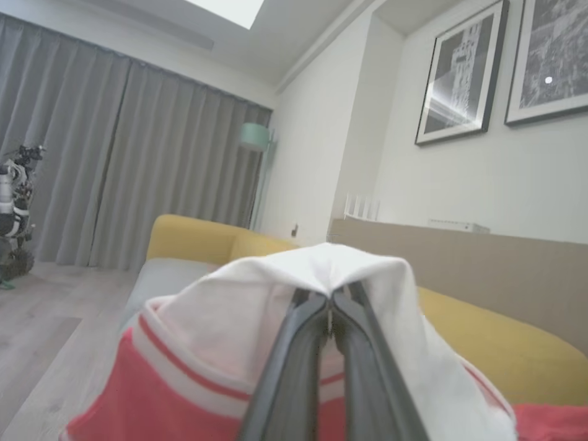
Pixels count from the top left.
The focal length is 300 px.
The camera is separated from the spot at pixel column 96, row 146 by 3.01 meters.
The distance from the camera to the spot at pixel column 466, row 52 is 1.39 meters.
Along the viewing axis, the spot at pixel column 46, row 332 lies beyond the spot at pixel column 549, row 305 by 0.91 meters.
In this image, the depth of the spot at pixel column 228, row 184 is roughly 3.46 meters.
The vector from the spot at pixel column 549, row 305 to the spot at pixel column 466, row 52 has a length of 1.26 meters.
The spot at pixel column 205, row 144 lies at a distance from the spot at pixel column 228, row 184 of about 0.48 meters.
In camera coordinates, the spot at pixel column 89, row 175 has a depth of 3.00 meters.
